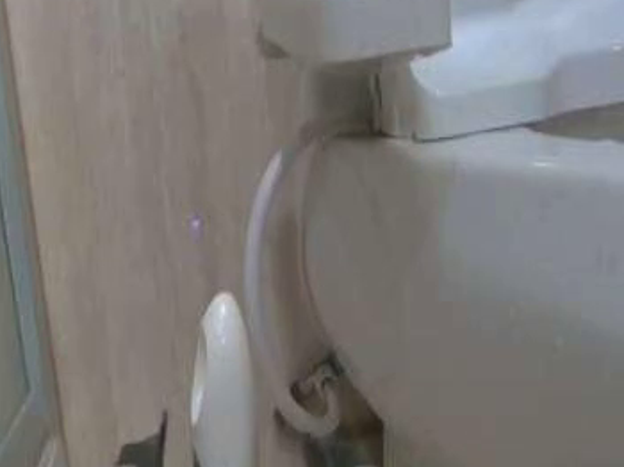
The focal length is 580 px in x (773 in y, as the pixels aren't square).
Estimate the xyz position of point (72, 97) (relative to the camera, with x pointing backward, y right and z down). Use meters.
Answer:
(-0.681, -0.295, -0.126)

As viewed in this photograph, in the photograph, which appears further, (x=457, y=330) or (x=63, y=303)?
(x=63, y=303)

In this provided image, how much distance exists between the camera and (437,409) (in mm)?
353

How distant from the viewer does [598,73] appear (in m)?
0.400

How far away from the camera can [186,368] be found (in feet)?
2.367

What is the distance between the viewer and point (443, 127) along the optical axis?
377mm

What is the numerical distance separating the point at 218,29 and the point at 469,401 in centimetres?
50.2

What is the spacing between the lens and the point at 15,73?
66.9 cm

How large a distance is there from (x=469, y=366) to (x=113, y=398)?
513mm

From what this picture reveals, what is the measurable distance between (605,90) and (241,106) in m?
0.419

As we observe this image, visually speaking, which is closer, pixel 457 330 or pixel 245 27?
pixel 457 330

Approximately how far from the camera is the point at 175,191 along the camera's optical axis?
0.704m

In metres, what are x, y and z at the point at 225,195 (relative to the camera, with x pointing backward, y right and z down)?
(-0.718, -0.111, -0.035)

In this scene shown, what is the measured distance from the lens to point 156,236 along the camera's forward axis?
0.701 m

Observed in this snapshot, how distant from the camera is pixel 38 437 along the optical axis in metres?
0.682

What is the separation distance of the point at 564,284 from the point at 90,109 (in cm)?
58.1

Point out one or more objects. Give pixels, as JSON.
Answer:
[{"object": "toilet brush", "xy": [223, 407]}]

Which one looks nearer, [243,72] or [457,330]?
[457,330]
